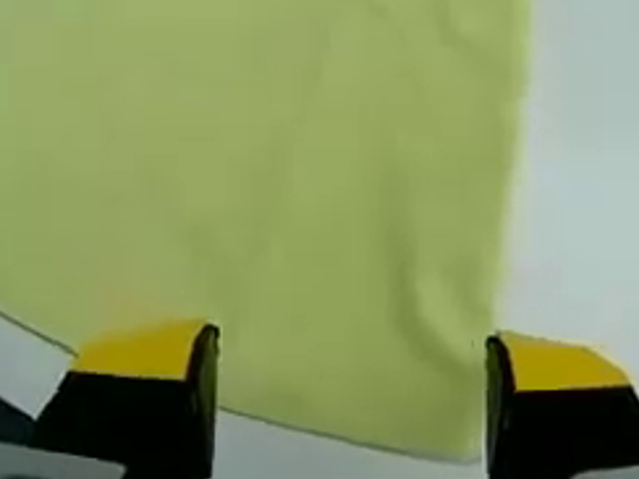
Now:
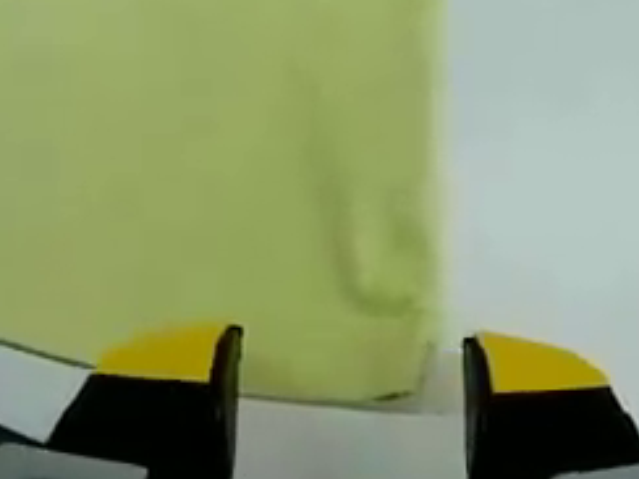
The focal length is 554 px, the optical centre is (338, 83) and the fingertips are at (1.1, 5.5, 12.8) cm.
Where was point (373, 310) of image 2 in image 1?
[432, 366]
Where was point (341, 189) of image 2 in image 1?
[414, 245]
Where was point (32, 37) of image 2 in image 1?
[104, 30]
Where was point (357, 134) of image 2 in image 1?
[433, 191]
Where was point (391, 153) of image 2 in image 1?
[465, 215]
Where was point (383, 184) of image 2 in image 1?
[452, 245]
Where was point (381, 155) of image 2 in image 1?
[452, 216]
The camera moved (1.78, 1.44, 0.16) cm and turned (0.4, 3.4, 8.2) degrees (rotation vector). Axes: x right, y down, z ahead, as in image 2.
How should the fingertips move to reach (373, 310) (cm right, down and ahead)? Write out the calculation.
Same point in image 1: (432, 366)
Lens distortion: too large to triangulate
Depth by eye ~ 13.3 cm
Right of the camera ~ 0.9 cm
Down from the camera ~ 5.8 cm
From the fingertips = (right, down, depth) - fingertips = (0.9, 5.8, 13.3) - (1.1, 5.5, 12.8) = (-0.2, 0.3, 0.5) cm
Between the fingers? maybe
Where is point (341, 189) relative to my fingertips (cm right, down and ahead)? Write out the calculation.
Same point in image 1: (414, 245)
Lens distortion: small
Without the rotation = (414, 245) rotated by (-0.4, -3.4, -8.2) degrees = (403, 238)
Disparity in x = 403 - 341 = 62 px
Pixels from centre = 403 - 338 = 65 px
Depth = (focal length * move right - pixels from centre * move ahead) / disparity = (554 * 1.78 - 65 * 0.16) / 62 = (986.12 - 10.4) / 62 = 975.72 / 62 = 15.7 cm
Right of the camera = (x - centre x) * depth / focal length = (341 - 338) * 15.7 / 554 = 0.1 cm
Down from the camera = (y - centre y) * depth / focal length = (189 - 83) * 15.7 / 554 = 3.0 cm
From the fingertips = (right, down, depth) - fingertips = (0.1, 3.0, 15.7) - (1.1, 5.5, 12.8) = (-1.0, -2.5, 2.9) cm
Between the fingers? no
